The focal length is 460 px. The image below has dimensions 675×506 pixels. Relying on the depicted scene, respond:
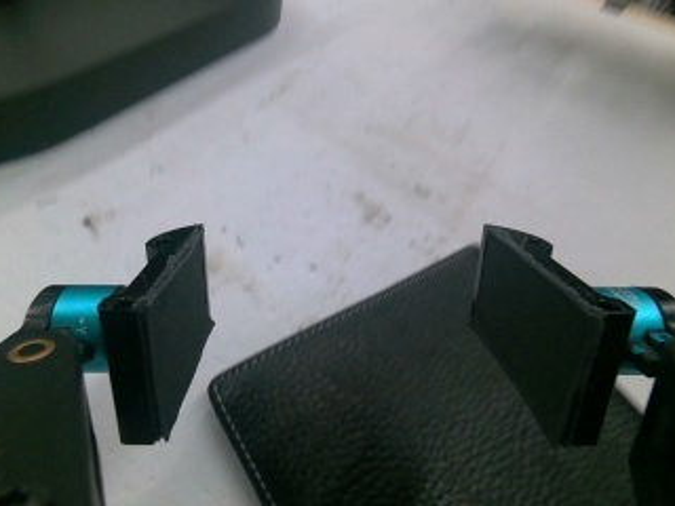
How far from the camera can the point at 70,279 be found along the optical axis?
0.153 metres

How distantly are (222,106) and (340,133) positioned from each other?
2.52 inches

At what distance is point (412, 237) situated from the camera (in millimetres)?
202

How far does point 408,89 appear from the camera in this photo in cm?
28.8

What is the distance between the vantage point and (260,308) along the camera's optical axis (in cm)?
16.2

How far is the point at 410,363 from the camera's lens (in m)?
0.155

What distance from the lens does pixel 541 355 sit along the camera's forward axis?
8.5cm

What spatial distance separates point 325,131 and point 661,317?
0.187 meters

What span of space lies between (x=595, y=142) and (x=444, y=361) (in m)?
0.206

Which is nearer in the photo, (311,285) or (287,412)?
(287,412)

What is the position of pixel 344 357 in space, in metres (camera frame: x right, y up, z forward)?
(0.002, -0.034, 0.151)

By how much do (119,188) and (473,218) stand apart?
6.24 inches

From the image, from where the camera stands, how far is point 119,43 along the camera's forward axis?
0.845 ft

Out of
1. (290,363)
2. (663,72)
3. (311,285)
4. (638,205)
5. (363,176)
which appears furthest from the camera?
(663,72)

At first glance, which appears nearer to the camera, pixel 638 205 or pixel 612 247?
pixel 612 247

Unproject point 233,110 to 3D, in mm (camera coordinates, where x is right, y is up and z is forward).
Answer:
(-55, 75, 237)

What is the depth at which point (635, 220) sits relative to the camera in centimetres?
24.4
